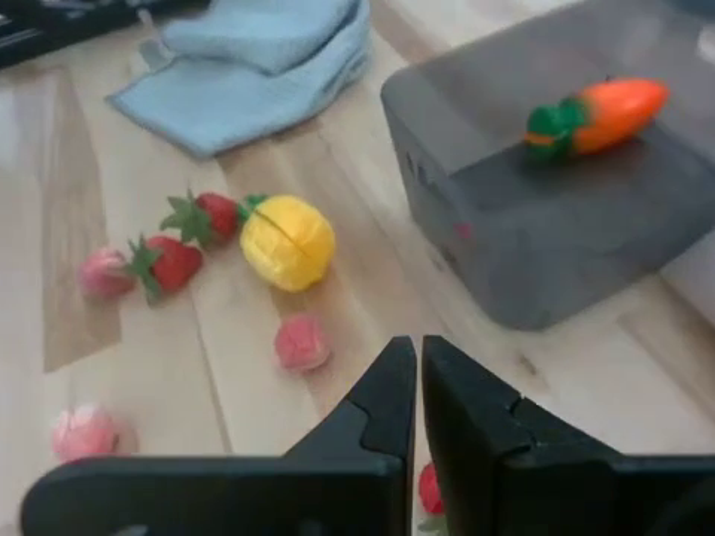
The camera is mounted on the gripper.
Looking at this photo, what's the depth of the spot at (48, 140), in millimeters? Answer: about 419 millimeters
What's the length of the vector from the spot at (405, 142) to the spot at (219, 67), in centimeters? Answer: about 25.5 centimeters
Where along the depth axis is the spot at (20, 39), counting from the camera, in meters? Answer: about 0.503 meters
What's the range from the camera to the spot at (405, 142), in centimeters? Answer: about 24.7 centimeters
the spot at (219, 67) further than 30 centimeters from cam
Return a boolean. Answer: true
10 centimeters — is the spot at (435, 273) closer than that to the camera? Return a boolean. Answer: false
